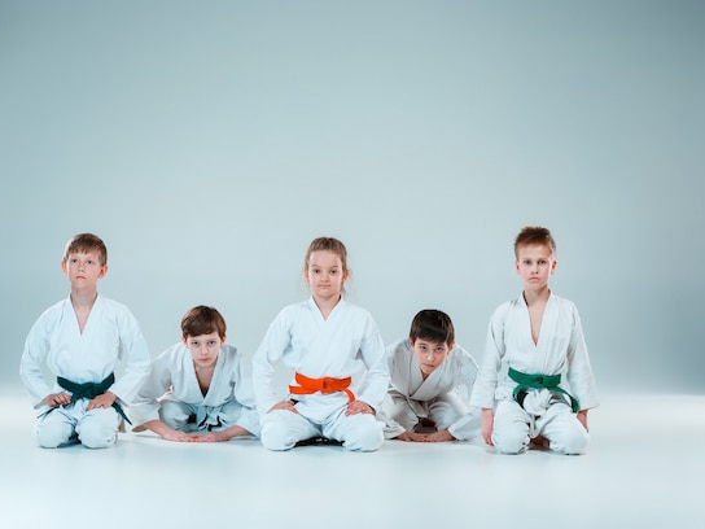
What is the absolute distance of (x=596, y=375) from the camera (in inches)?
295

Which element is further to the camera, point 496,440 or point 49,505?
point 496,440

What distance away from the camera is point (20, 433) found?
508cm

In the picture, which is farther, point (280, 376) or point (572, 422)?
point (280, 376)

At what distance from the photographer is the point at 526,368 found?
4756 millimetres

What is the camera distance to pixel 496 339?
4.82m

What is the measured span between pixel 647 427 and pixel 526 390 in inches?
45.3

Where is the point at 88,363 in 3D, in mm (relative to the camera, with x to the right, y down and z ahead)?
(-1259, 474, 4776)

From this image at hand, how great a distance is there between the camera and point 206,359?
5064 mm

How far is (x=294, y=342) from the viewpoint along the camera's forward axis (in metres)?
4.83

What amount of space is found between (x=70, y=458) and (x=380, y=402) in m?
1.46

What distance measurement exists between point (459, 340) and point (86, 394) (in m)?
3.41

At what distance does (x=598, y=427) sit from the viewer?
18.2 ft

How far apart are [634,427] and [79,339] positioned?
2.99 m

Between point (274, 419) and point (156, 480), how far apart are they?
976mm

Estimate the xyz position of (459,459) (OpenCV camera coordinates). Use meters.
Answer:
(0.47, 0.86, 4.43)

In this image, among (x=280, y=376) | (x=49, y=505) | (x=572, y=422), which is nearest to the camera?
(x=49, y=505)

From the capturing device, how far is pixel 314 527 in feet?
10.00

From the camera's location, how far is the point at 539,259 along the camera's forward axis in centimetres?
469

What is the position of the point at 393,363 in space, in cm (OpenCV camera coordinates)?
(22, 54, 550)

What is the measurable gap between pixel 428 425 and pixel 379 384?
34.8 inches

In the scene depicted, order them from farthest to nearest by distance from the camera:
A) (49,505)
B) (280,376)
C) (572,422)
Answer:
(280,376) → (572,422) → (49,505)
